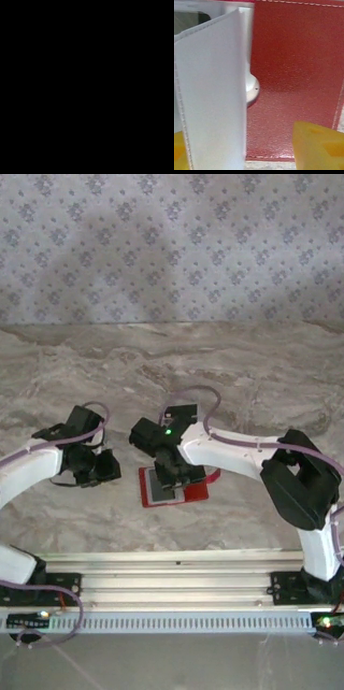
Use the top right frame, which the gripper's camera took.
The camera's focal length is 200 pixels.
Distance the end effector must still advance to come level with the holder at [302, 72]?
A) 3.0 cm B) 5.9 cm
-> A
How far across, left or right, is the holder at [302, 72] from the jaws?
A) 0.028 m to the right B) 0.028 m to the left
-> A
